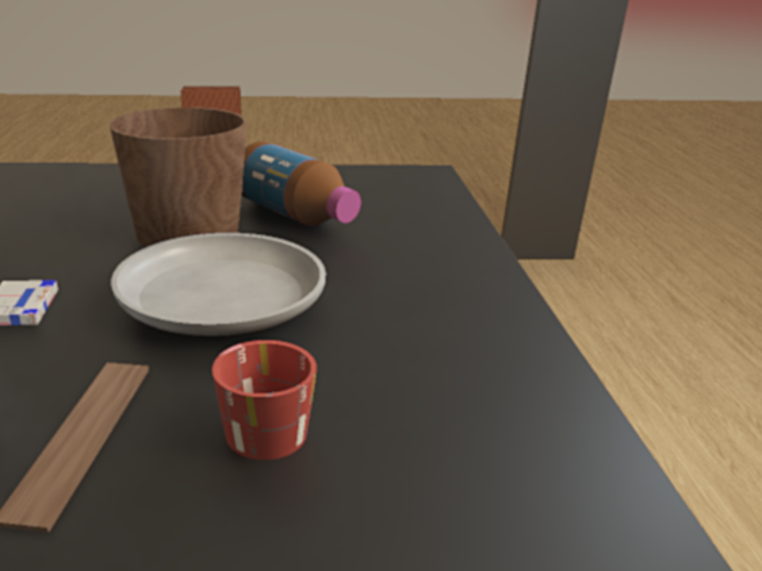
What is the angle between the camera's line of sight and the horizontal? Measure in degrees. 26°.
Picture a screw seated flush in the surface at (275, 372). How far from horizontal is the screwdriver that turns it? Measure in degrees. 6°.
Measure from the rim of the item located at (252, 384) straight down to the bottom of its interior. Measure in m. 0.04 m.
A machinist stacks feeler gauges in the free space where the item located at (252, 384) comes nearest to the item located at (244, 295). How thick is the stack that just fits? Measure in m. 0.07 m.
